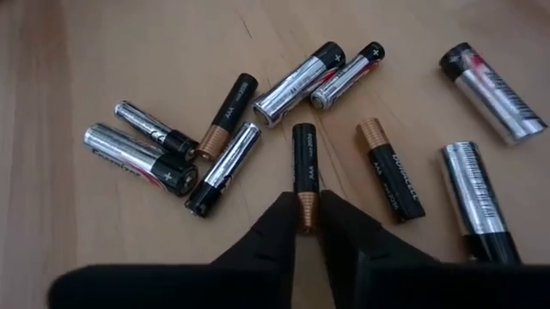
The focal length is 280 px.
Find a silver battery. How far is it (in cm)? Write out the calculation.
Location: (276, 102)
Endpoints: (258, 118), (339, 48)
Apparent size = sqrt((339 - 258)**2 + (118 - 48)**2) = 107 px
Physical size ~ 4.9 cm
Depth = focal length * physical size / apparent size = 280 * 4.9 / 107 = 12.8 cm
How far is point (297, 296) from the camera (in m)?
0.10
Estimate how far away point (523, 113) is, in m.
0.11
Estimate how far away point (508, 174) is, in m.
0.11
